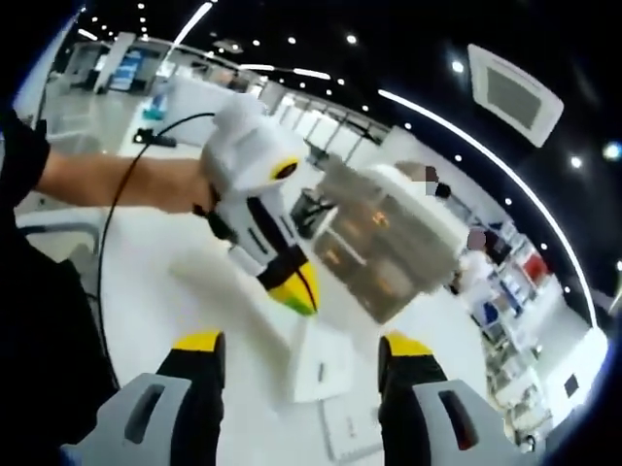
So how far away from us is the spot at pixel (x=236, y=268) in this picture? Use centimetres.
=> Close to 29.7 cm.
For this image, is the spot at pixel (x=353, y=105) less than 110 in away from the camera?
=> nope
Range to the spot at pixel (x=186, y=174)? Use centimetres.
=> Somewhere near 15.8 cm.
